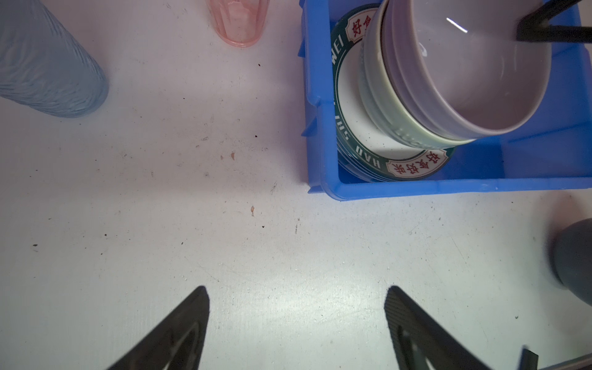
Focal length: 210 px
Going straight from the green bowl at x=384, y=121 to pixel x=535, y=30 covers 14.4 cm.
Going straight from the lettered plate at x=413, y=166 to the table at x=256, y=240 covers 20.2 cm.
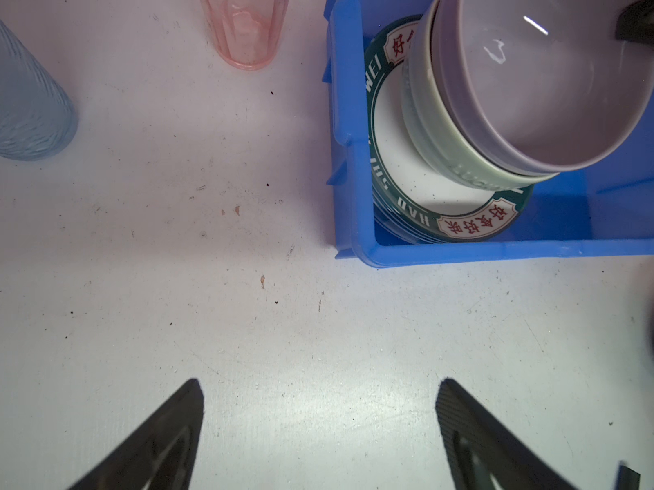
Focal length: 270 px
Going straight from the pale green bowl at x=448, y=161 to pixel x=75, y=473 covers 34.1 cm.
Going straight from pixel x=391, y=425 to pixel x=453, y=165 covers 22.4 cm.
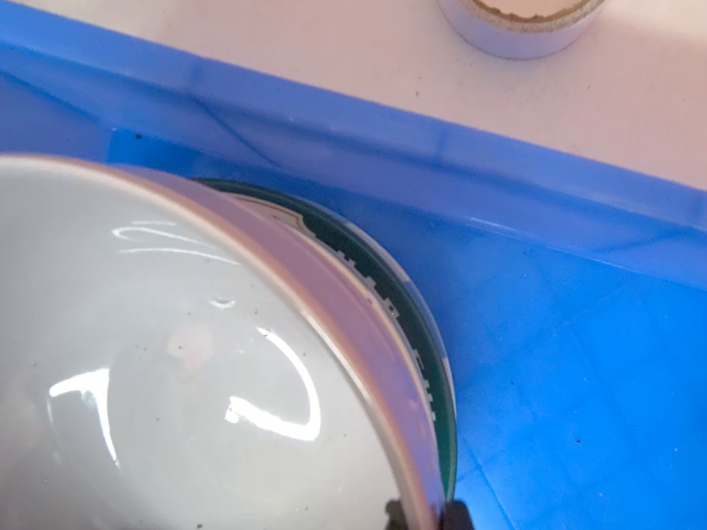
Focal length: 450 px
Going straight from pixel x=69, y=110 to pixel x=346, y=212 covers 12.5 cm.
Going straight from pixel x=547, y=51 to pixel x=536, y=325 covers 12.6 cm.
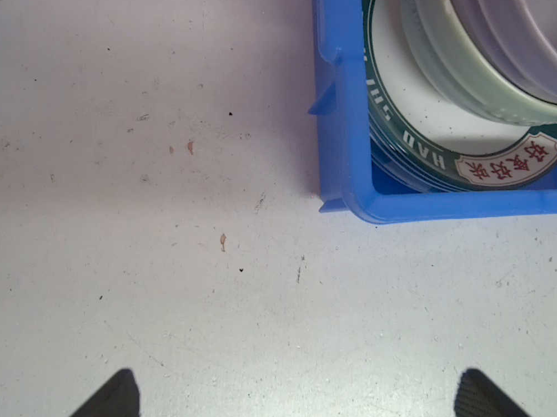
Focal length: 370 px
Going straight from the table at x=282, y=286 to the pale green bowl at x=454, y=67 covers 16.6 cm.
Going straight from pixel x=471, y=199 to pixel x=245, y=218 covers 14.2 cm.
